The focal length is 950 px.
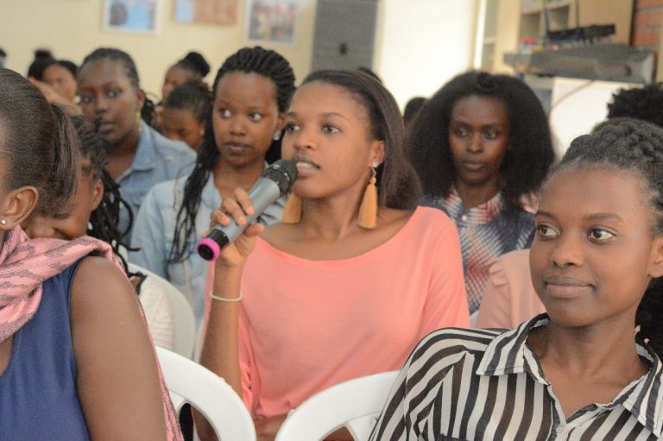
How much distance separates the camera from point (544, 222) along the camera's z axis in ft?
4.62

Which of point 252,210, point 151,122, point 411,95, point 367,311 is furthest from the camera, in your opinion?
point 411,95

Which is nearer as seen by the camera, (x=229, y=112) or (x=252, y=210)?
(x=252, y=210)

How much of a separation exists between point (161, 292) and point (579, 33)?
3.40 m

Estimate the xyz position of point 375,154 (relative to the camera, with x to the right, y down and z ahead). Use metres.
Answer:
(0.11, -0.16, 2.28)

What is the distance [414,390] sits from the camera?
151 centimetres

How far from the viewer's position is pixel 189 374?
68.3 inches

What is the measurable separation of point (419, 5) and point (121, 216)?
22.7ft

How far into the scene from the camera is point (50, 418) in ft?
4.19

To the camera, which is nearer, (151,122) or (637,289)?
(637,289)

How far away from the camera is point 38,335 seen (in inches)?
52.1

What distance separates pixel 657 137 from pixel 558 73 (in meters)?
3.36

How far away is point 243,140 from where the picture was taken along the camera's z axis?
294cm

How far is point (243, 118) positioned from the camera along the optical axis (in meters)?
2.96

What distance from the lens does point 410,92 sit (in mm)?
9742

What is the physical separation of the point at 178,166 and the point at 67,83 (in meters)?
2.58

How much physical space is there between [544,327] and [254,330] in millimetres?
803

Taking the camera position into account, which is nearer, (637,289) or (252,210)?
(637,289)

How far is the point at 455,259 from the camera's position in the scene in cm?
217

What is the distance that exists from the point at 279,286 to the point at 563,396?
88 cm

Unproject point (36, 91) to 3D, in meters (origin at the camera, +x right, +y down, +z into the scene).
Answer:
(-0.41, -0.18, 1.32)

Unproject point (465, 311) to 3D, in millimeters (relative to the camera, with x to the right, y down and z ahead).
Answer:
(298, 203, 2115)

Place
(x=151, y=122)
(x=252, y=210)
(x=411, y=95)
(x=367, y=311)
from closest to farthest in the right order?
(x=252, y=210) < (x=367, y=311) < (x=151, y=122) < (x=411, y=95)
